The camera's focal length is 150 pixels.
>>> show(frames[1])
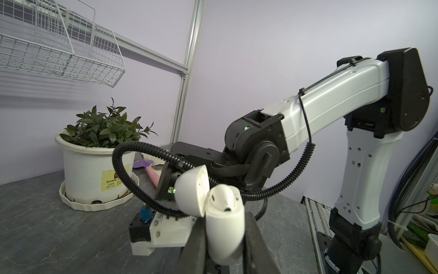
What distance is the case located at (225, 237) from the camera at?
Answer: 0.07 meters
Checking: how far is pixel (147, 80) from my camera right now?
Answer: 0.66 meters
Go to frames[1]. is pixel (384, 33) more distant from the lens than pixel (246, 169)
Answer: yes
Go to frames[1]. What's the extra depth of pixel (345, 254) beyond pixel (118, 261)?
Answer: 0.07 meters
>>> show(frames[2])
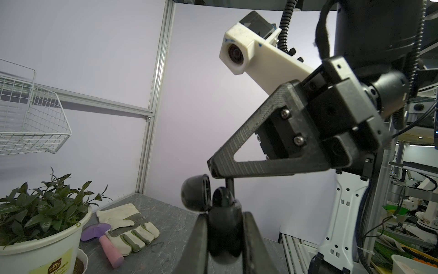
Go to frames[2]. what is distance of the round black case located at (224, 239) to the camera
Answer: 0.08 meters
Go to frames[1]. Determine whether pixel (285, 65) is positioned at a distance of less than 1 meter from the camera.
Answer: yes
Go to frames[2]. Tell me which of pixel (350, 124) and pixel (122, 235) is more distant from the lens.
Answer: pixel (122, 235)
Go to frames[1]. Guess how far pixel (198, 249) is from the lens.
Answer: 0.07 meters
